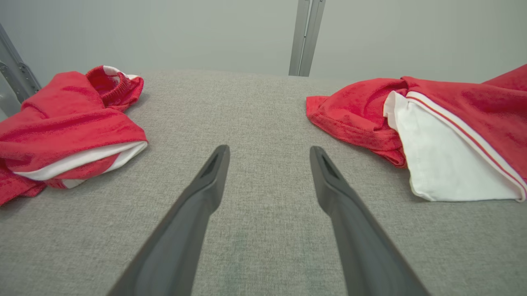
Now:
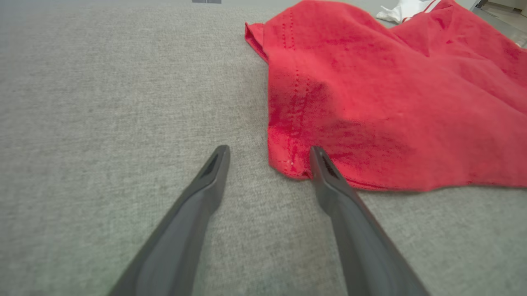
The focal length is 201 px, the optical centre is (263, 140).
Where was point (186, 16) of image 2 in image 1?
[309, 90]
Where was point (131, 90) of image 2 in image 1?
[295, 132]
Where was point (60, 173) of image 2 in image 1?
[276, 164]
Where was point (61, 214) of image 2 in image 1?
[282, 180]
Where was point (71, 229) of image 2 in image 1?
[287, 187]
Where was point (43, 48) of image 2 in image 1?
[244, 104]
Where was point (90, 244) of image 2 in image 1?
[296, 194]
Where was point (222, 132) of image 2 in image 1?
[345, 159]
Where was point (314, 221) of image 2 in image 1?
[397, 209]
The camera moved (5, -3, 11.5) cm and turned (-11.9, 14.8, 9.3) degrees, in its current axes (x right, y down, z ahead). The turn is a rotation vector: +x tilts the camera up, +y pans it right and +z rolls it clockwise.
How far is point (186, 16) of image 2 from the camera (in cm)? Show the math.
Same point in image 1: (309, 90)
Lens distortion: small
With the camera's turn undone = (309, 90) rotated by (11.9, -14.8, -9.3) degrees = (245, 41)
Disparity in x = 245 − 186 = 59 px
Pixels from centre = 245 − 263 = -18 px
Depth = (focal length × move right − pixels from centre × move ahead) ÷ disparity = (201 × 5 − (-18) × 11.5) ÷ 59 = (1005 − (-207)) ÷ 59 = 1212 ÷ 59 = 20.5 cm
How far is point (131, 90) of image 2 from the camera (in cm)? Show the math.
Same point in image 1: (295, 132)
Lens distortion: small
With the camera's turn undone = (295, 132) rotated by (11.9, -14.8, -9.3) degrees = (238, 88)
Disparity in x = 238 − 131 = 107 px
Pixels from centre = 238 − 263 = -25 px
Depth = (focal length × move right − pixels from centre × move ahead) ÷ disparity = (201 × 5 − (-25) × 11.5) ÷ 107 = (1005 − (-287.5)) ÷ 107 = 1292.5 ÷ 107 = 12.1 cm
